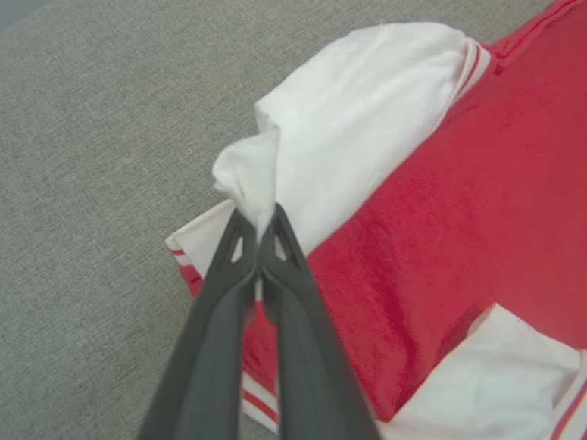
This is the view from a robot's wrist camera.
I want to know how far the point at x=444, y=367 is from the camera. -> Roughly 17.8 cm
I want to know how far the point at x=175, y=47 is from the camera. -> Roughly 21.0 cm
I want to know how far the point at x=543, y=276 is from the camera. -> Roughly 19.4 cm
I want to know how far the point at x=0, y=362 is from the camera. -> Roughly 16.6 cm
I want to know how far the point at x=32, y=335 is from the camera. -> Roughly 16.9 cm
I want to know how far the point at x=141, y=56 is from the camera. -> Roughly 20.8 cm
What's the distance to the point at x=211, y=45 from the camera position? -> Roughly 21.1 cm
